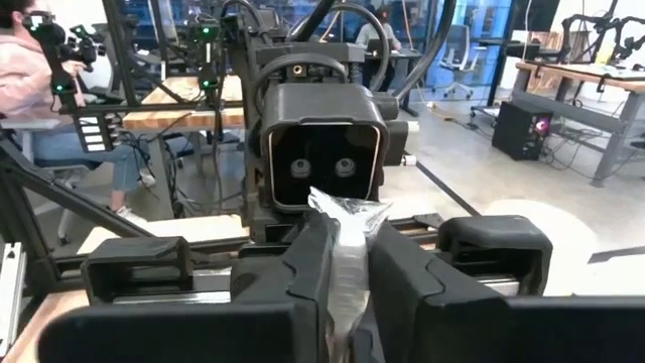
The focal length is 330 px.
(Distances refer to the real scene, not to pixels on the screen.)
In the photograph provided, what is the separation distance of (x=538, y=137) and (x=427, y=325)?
3655 millimetres

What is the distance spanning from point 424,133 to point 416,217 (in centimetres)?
337.1

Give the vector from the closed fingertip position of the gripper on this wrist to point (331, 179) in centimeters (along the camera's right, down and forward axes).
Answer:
(-0.6, -1.8, 3.2)

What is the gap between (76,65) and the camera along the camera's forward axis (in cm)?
138.4

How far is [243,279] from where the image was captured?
0.362 ft

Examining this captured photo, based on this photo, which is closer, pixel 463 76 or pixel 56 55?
pixel 56 55

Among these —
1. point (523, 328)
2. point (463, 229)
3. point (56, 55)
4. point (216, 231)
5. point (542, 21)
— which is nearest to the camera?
point (523, 328)

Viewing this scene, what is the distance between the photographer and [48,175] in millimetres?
470

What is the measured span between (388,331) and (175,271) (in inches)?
3.46

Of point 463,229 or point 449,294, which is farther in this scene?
point 463,229

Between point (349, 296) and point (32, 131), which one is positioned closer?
point (349, 296)

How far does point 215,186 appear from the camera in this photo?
2444mm

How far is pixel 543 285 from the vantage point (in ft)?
0.434

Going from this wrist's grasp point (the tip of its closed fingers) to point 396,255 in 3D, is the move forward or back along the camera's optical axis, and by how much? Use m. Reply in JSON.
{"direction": "back", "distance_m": 0.031}

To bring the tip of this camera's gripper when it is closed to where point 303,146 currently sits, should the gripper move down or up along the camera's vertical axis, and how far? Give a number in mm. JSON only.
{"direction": "up", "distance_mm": 31}

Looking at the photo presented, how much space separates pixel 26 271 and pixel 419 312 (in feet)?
2.159

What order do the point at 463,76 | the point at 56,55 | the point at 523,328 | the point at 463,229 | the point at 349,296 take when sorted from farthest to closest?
the point at 463,76 → the point at 56,55 → the point at 463,229 → the point at 349,296 → the point at 523,328

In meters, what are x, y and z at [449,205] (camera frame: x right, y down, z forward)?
(0.961, 0.194, 2.439)

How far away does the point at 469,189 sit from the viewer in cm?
265.7

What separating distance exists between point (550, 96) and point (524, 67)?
0.434 meters

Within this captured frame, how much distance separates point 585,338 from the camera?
0.117ft

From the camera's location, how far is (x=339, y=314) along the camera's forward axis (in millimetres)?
99

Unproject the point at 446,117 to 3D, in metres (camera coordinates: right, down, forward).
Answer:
(1.686, -0.825, 4.380)

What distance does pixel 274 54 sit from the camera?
183mm

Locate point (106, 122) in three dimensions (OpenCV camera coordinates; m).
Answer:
(-0.974, -0.257, 1.476)

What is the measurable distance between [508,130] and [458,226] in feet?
11.926

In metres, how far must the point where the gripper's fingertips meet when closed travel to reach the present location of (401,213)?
0.665
